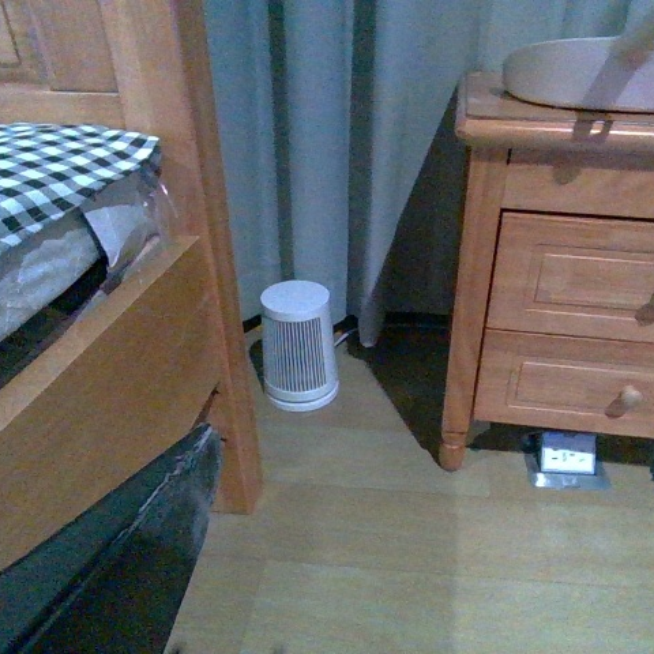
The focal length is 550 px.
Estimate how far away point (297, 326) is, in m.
0.846
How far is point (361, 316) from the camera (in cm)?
101.5
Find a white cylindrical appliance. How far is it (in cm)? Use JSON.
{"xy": [296, 345], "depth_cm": 86.6}
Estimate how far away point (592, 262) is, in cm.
60.5
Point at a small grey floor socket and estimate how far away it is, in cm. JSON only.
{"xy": [568, 457], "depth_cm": 80.9}
